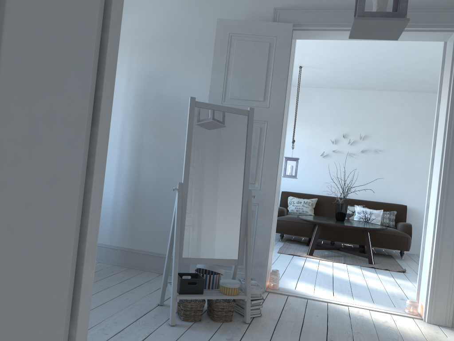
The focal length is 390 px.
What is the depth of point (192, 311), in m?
2.622
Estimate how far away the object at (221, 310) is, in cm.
274.7
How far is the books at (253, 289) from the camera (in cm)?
285.2
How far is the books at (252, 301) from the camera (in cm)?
285.4
